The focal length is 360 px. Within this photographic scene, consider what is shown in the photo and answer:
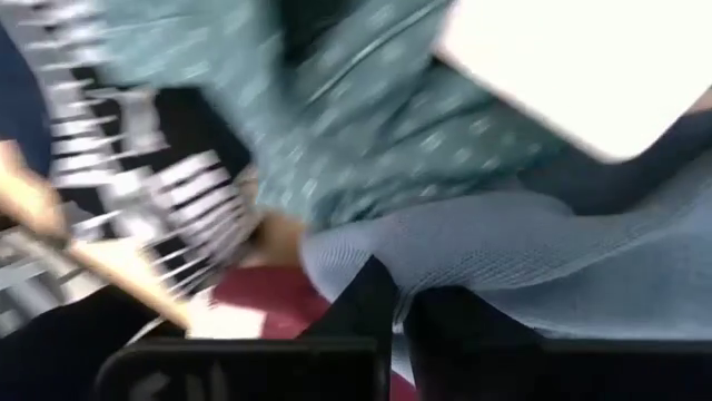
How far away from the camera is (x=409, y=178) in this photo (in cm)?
11.3

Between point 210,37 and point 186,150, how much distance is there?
0.191 feet

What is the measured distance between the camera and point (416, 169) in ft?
0.366

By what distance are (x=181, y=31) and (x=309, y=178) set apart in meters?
0.069

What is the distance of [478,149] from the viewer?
4.34 inches

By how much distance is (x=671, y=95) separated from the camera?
0.088m

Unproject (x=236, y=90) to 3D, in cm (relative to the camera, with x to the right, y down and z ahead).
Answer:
(-4.3, -4.0, 12.8)

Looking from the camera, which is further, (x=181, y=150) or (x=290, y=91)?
(x=181, y=150)

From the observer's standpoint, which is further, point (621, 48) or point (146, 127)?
point (146, 127)

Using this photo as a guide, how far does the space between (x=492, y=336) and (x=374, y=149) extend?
0.235 feet

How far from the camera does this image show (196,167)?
164 millimetres

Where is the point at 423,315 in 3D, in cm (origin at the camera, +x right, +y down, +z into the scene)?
(1.3, 2.3, 7.3)

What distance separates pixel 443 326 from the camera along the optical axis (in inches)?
2.45

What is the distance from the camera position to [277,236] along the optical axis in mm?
182

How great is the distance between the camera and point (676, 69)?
0.283 ft

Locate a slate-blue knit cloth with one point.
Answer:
(445, 262)

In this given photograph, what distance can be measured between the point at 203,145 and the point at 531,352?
15.8 centimetres

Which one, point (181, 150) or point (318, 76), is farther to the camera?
point (181, 150)
